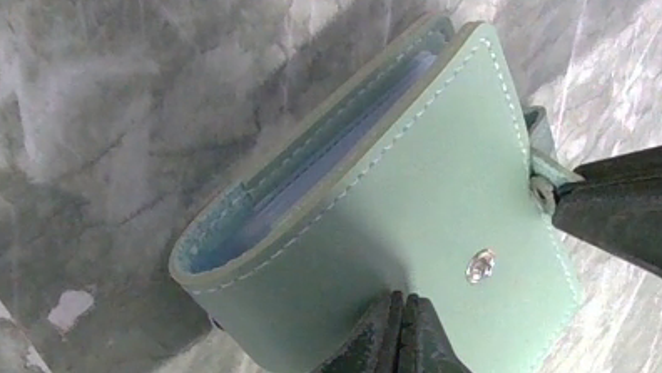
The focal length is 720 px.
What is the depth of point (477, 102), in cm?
14.1
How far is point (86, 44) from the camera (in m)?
0.107
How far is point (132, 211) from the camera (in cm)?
12.2
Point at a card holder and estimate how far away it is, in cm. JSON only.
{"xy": [390, 206], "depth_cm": 13.5}
